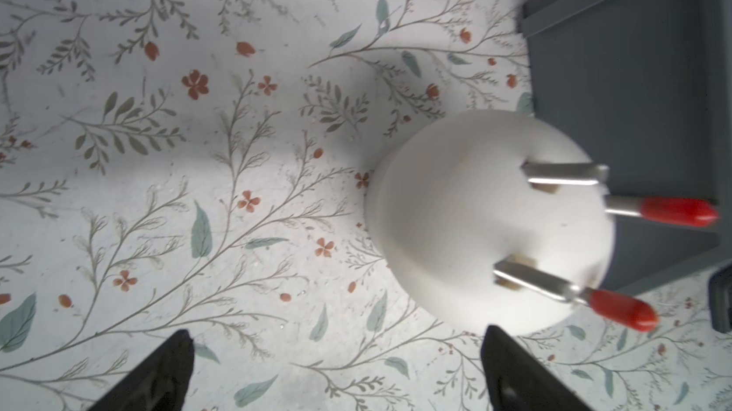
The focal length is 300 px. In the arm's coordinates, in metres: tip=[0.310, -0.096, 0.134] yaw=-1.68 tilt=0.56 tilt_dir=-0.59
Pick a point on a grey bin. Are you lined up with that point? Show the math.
Grey bin: pixel (632, 28)
Where the gripper would land: (286, 254)
Offset right in the picture ~ 0.207 m
Offset up in the picture ~ 0.140 m
Picture right, in the arm's axes = (cos(yaw), sin(yaw)) = (cos(-1.68), sin(-1.68)) = (-0.109, -0.994)
Picture up, in the arm's axes = (-sin(yaw), cos(yaw)) = (0.994, -0.109)
Move = offset right * picture right + offset up * picture up = 0.207 * (-0.109, -0.994) + 0.140 * (0.994, -0.109) = (0.117, -0.221) m
Goal = tip + move = (0.310, -0.096) + (0.117, -0.221) = (0.427, -0.317) m
Length of the move = sqrt(0.117**2 + (-0.221)**2) = 0.250 m
Lined up (within 0.02 m)? 0.250 >= 0.02, so no
